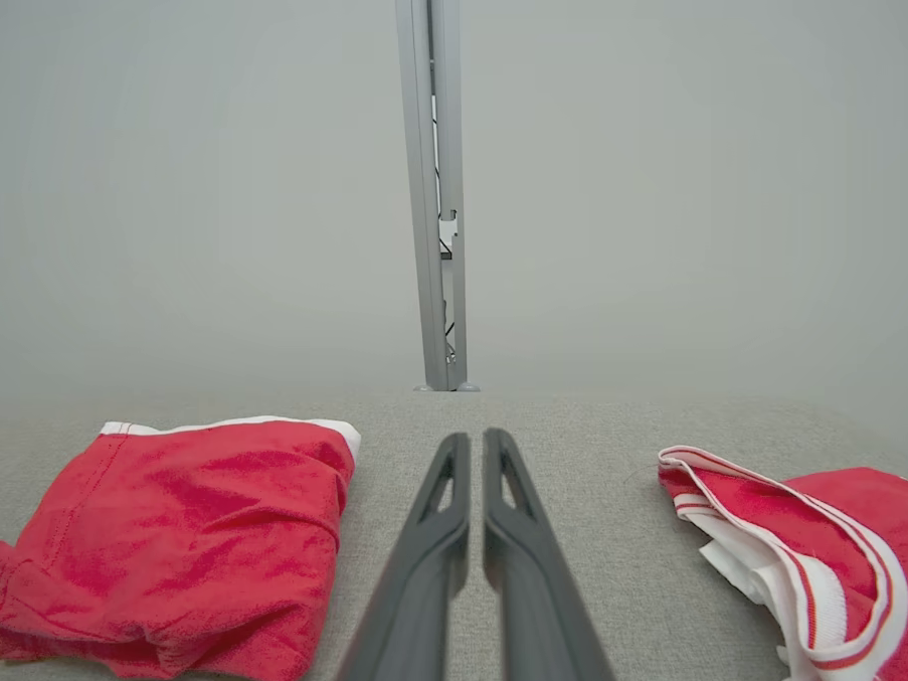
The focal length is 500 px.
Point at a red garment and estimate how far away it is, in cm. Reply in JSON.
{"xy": [160, 579], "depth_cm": 21.4}
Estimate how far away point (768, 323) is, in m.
0.732
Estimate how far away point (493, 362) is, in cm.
79.7
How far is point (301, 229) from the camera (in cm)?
73.0
